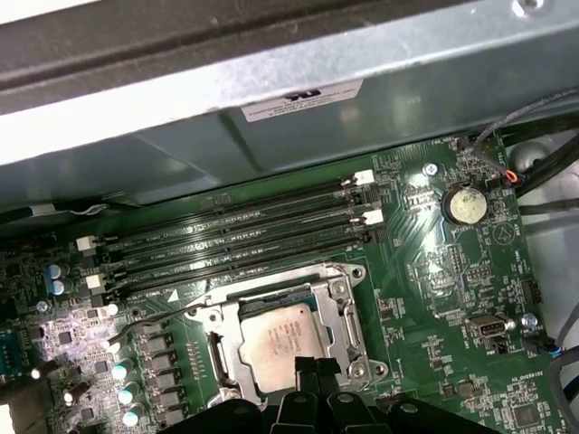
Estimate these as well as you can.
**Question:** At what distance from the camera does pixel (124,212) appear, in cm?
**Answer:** Roughly 19.9 cm.

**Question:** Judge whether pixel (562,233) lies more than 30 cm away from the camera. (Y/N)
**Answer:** N.

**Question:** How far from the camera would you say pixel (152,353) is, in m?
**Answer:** Roughly 0.198 m.

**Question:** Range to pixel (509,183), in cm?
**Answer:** Roughly 18.2 cm.

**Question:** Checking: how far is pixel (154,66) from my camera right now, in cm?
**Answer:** Roughly 5.0 cm.

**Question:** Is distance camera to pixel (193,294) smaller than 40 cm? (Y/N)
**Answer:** Y.

